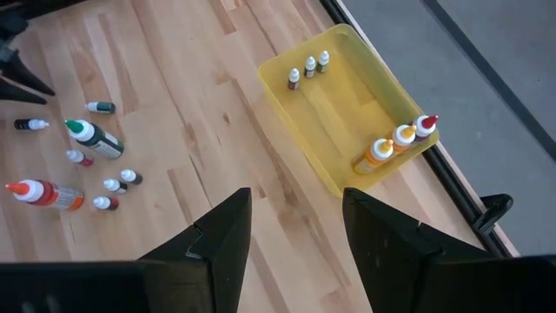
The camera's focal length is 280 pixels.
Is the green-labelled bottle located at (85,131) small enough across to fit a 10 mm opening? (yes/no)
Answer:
no
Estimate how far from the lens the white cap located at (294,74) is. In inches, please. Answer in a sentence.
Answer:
The distance from the camera to the white cap located at (294,74) is 19.0 in.
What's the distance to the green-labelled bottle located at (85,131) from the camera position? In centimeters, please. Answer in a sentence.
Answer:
From the lens, the green-labelled bottle located at (85,131) is about 39.1 cm away.
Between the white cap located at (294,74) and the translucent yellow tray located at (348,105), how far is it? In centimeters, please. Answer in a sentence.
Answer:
The distance of the translucent yellow tray located at (348,105) from the white cap located at (294,74) is about 11.5 cm.
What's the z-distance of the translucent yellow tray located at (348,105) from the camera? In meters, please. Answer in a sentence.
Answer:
Relative to the camera, the translucent yellow tray located at (348,105) sits at a depth of 0.512 m.
